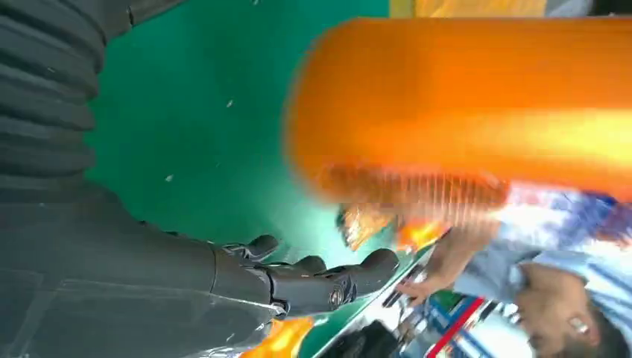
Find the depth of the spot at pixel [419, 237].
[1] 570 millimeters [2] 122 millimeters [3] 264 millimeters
1
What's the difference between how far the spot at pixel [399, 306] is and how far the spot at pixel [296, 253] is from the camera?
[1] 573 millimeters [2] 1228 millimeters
1
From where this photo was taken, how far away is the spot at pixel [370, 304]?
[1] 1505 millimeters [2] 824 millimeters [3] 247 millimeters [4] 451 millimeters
2
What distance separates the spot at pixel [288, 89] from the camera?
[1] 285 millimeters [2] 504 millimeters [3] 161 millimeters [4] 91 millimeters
1
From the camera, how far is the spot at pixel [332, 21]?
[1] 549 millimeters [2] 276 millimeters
2
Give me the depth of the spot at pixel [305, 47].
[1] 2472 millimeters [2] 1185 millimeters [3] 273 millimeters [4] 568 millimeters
3
